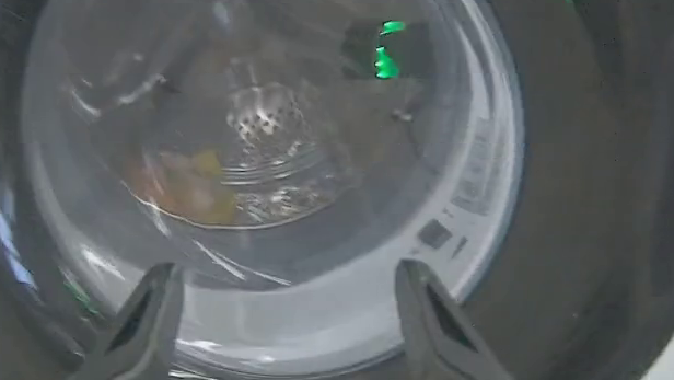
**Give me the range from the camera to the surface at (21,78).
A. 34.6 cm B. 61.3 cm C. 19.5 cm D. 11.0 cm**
A.

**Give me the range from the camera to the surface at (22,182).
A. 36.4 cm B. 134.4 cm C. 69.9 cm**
A.

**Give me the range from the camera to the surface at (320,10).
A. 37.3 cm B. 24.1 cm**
A.

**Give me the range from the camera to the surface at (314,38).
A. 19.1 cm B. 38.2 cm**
B.

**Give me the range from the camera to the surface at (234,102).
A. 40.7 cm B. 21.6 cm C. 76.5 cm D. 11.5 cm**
A.

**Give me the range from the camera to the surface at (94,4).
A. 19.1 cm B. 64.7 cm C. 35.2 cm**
C.

